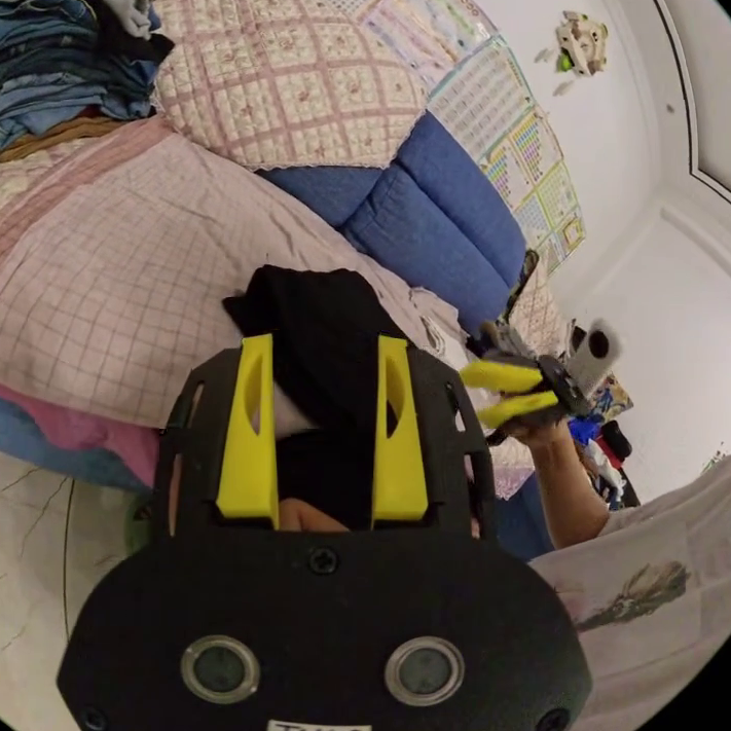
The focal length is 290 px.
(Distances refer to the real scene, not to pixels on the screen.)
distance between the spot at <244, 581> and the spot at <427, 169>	1452 millimeters
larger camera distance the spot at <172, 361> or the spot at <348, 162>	the spot at <348, 162>
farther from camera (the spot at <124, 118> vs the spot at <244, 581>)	the spot at <124, 118>
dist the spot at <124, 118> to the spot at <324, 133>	655 millimeters
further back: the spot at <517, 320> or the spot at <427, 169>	the spot at <517, 320>
